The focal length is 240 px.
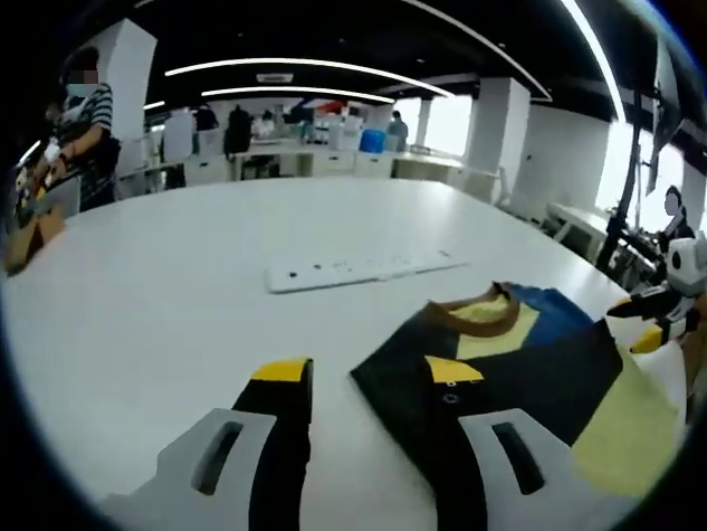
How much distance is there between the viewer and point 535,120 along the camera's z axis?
2697 mm

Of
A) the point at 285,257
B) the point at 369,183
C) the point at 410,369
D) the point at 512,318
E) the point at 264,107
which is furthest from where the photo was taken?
the point at 264,107

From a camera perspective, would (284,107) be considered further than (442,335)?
Yes

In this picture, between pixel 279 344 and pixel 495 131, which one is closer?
pixel 279 344

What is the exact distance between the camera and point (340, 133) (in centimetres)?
195.6

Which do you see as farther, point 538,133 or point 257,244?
point 538,133

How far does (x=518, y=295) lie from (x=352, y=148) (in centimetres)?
214.4

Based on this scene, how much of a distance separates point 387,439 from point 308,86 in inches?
255.29

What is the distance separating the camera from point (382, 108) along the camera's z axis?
5248mm

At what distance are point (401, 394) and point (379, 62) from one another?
5.373 meters

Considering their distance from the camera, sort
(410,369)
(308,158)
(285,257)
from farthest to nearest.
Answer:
1. (308,158)
2. (285,257)
3. (410,369)

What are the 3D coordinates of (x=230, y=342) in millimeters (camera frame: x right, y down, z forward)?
(-106, 66, 177)

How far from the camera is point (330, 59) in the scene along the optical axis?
10.975 feet

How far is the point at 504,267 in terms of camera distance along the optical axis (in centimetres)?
33.5

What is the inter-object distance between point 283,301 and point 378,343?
10.4 cm

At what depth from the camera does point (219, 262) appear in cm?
27.6

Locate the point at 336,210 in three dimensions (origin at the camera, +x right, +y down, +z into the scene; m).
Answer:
(-0.035, -0.111, 0.475)

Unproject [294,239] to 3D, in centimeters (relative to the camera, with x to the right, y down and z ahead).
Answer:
(-8.9, -3.8, 34.7)

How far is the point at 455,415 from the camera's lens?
0.064 metres

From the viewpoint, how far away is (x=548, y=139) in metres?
2.585

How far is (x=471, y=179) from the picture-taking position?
8.651 feet

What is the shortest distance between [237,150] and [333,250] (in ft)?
6.290

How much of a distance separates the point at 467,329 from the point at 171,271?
14.07 inches
